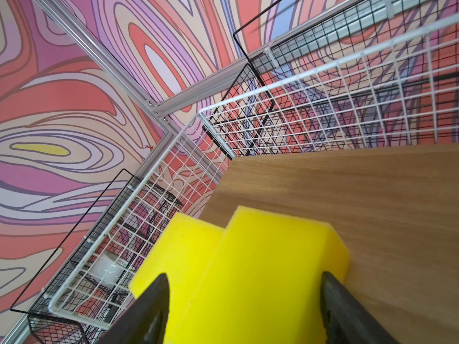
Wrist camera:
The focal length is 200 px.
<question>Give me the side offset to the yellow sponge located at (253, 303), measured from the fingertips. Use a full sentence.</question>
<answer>The off-center distance of the yellow sponge located at (253, 303) from the gripper centerline is 0.7 centimetres to the right.</answer>
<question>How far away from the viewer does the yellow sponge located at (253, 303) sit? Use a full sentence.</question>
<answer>The estimated depth of the yellow sponge located at (253, 303) from the camera is 8.9 centimetres.</answer>
